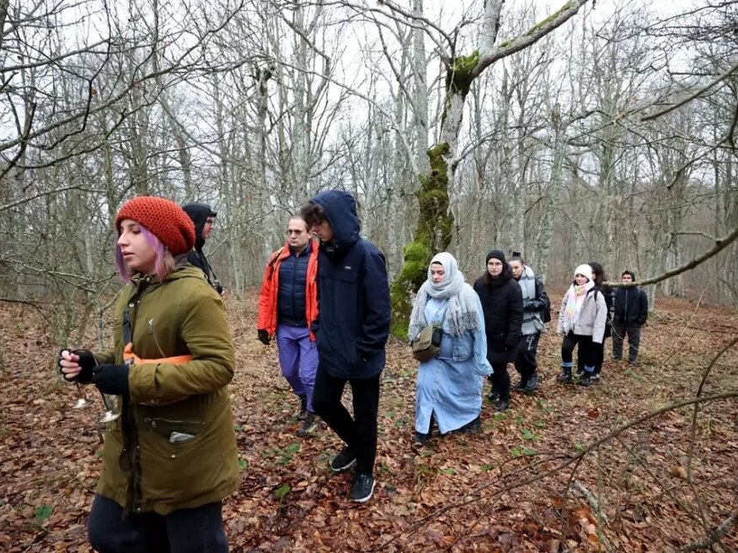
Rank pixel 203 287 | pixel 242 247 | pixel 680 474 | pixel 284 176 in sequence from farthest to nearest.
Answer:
pixel 242 247 → pixel 284 176 → pixel 680 474 → pixel 203 287

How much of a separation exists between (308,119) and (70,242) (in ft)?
29.4

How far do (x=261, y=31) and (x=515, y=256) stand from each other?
9.80 metres

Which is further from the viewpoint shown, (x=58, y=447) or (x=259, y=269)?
(x=259, y=269)

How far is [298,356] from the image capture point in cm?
420

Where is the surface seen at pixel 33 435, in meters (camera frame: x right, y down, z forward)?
(-3.22, 1.53, 4.31)

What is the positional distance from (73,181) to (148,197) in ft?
17.4

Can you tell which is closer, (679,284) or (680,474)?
(680,474)

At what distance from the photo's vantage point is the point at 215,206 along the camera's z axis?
14805 millimetres

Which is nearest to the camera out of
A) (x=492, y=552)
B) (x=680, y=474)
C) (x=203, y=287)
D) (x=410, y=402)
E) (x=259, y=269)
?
(x=203, y=287)

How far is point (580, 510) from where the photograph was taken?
10.3ft

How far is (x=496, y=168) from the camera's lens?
14007 mm

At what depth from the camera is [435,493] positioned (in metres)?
3.36

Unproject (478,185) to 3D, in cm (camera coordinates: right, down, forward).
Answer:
(326, -268, 1275)

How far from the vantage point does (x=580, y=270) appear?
247 inches

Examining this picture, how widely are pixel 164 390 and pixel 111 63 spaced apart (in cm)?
644

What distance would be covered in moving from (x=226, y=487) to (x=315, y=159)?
533 inches

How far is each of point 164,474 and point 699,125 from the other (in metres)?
11.8

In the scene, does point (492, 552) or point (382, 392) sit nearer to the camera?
point (492, 552)

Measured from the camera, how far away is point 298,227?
13.3ft

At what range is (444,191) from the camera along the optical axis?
24.0 ft

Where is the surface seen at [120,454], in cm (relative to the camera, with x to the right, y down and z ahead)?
(-104, 75, 186)

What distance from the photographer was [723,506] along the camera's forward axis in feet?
10.9
